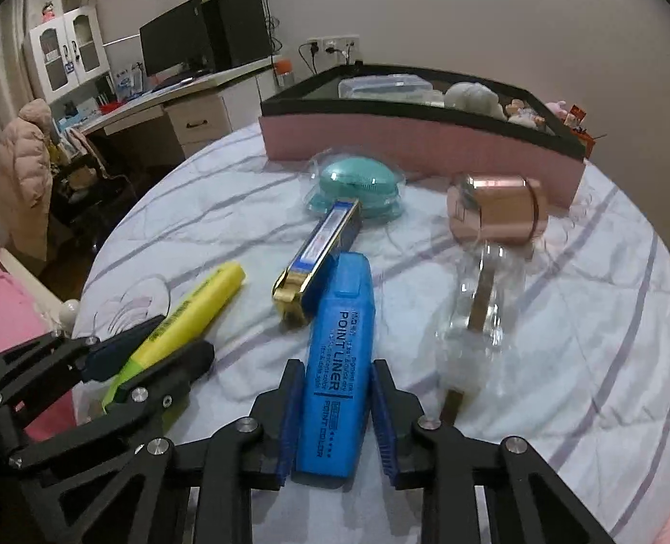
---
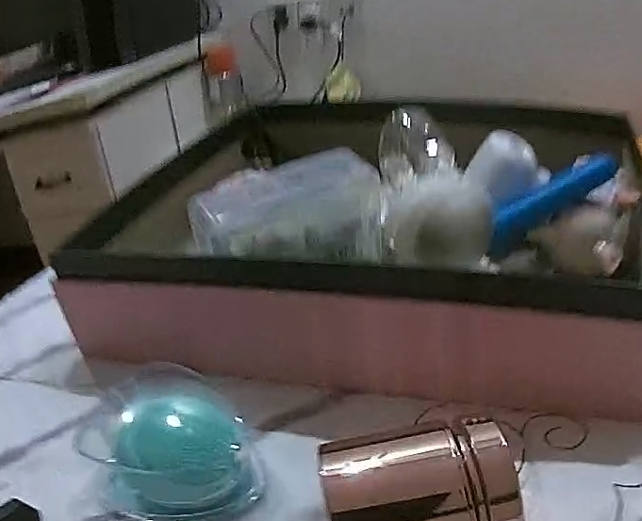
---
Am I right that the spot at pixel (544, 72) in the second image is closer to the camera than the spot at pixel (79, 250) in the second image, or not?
no
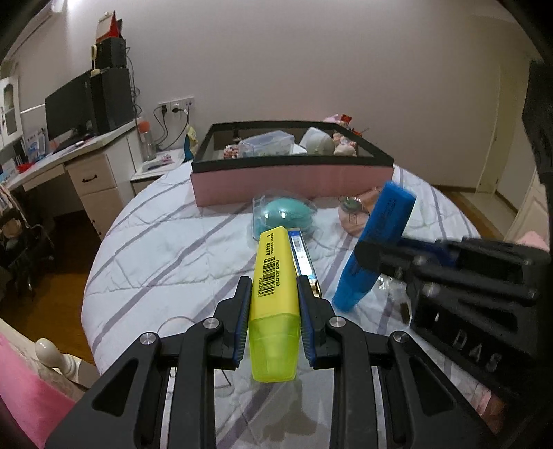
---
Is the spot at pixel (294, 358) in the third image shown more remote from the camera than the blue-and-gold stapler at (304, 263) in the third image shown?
no
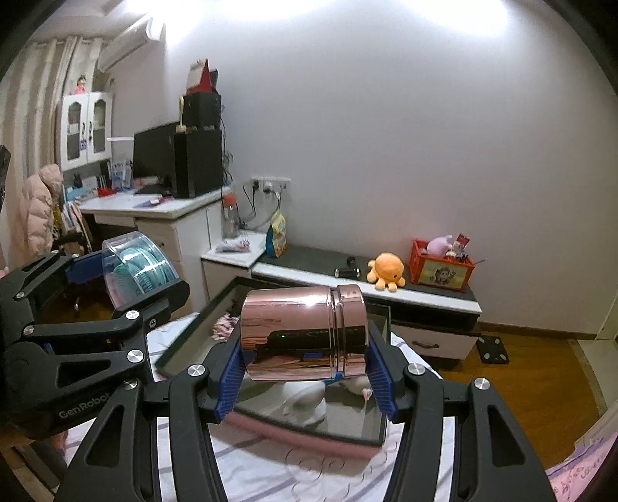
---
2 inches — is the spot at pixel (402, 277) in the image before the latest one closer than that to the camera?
no
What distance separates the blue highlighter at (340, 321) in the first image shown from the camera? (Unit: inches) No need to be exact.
5 inches
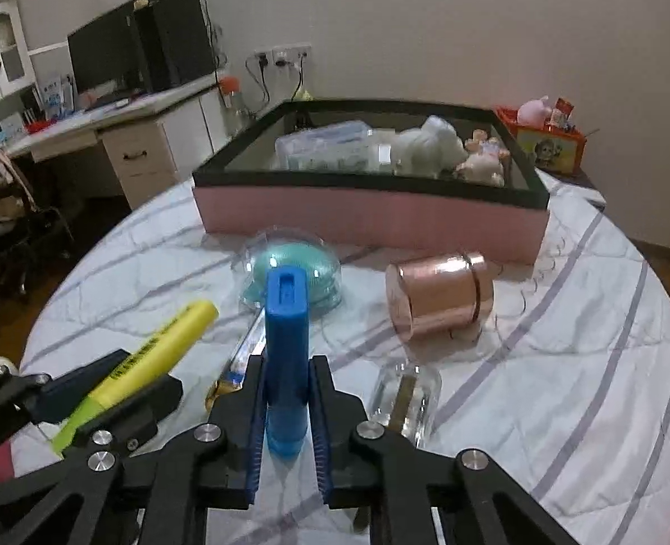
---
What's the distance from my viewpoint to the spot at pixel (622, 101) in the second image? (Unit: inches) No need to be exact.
45 inches
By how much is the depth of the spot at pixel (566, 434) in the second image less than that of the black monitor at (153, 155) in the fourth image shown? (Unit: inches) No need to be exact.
40 inches
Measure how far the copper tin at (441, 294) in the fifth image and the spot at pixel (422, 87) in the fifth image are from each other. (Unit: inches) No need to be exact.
49 inches
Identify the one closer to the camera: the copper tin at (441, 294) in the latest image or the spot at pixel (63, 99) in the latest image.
the copper tin at (441, 294) in the latest image
